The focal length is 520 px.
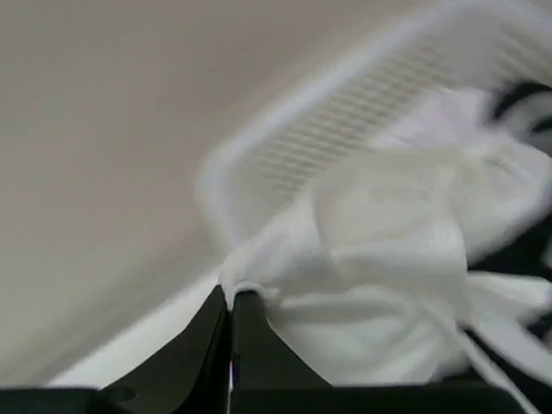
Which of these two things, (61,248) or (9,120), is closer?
(9,120)

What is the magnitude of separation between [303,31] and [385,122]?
9.8 centimetres

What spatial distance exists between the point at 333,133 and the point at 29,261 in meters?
0.271

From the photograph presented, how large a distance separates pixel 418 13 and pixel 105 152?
254mm

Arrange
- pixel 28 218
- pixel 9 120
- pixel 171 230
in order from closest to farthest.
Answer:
pixel 9 120 → pixel 28 218 → pixel 171 230

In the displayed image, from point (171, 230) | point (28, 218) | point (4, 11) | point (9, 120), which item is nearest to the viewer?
point (4, 11)

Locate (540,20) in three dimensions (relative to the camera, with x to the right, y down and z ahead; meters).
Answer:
(0.163, -0.115, 0.327)

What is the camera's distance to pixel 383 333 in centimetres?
17.5

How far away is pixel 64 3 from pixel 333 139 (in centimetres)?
21.9

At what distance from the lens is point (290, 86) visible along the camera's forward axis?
409 millimetres

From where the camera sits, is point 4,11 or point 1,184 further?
point 1,184

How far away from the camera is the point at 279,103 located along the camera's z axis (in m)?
0.400

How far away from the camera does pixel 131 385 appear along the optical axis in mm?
77

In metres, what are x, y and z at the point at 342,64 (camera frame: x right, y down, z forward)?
(0.050, -0.108, 0.398)

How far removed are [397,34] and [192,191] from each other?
207 millimetres

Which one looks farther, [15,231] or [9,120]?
[15,231]

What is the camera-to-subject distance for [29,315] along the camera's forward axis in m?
0.459

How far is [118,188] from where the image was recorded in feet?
1.326

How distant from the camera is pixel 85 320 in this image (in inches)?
19.53

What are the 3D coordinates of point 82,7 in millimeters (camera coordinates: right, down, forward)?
(-112, -116, 296)

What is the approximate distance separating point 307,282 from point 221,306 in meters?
0.045

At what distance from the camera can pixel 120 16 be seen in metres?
0.310

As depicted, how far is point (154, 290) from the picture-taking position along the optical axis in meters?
0.493
